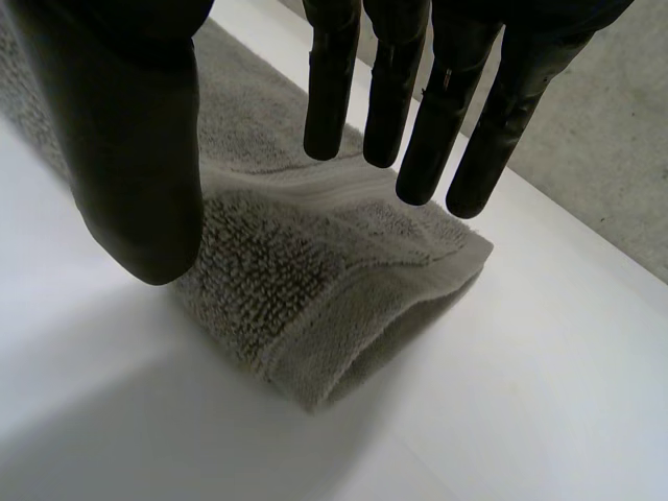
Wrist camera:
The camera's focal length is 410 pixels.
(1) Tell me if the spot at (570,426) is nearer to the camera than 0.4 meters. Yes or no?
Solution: Yes.
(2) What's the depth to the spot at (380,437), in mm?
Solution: The depth is 134 millimeters.
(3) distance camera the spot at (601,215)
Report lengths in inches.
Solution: I'd say 21.8 inches.
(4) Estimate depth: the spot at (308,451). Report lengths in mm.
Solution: The camera is 120 millimeters from the spot at (308,451).
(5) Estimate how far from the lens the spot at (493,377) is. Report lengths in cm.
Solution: Somewhere near 18.6 centimeters.
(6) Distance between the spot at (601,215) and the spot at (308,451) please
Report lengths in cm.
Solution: I get 58.3 centimeters.
